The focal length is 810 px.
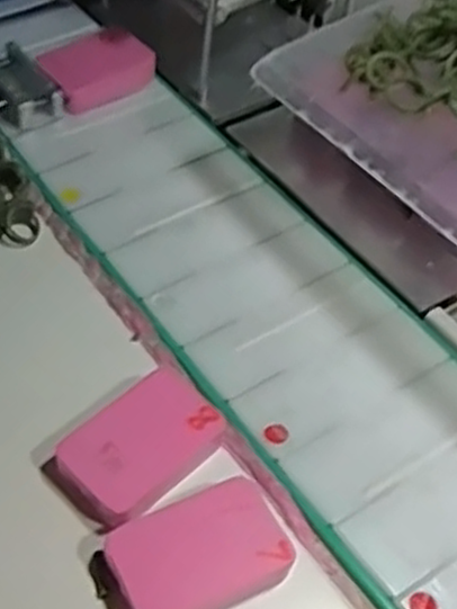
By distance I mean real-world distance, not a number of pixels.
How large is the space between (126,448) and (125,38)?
0.993 ft

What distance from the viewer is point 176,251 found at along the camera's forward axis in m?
0.449

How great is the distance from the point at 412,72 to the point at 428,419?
16.6 centimetres

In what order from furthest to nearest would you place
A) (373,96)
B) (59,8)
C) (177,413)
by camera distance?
(59,8) > (373,96) > (177,413)

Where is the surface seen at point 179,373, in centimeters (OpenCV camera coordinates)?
(-2.5, 3.4, 39.6)

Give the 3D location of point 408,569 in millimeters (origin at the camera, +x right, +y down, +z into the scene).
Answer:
(74, 112, 347)

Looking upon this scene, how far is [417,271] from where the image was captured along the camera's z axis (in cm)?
47.1

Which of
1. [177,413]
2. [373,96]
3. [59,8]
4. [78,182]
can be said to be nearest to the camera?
[177,413]

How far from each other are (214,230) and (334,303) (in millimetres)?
80

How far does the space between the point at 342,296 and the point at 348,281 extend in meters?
0.011

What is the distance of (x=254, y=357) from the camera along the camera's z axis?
0.411 meters

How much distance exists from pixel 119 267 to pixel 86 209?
0.048m

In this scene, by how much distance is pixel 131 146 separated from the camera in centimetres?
50.7

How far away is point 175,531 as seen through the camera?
335mm

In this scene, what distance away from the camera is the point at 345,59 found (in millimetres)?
415

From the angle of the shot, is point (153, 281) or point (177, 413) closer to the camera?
point (177, 413)

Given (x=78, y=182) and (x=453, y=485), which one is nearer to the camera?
(x=453, y=485)

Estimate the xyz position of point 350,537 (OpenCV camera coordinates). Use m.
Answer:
(0.052, 0.101, 0.354)

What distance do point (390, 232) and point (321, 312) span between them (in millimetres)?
91

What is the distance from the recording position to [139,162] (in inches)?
19.62

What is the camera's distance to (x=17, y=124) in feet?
1.613

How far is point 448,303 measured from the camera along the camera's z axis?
0.461 m

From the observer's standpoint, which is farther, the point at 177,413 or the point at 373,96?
the point at 373,96
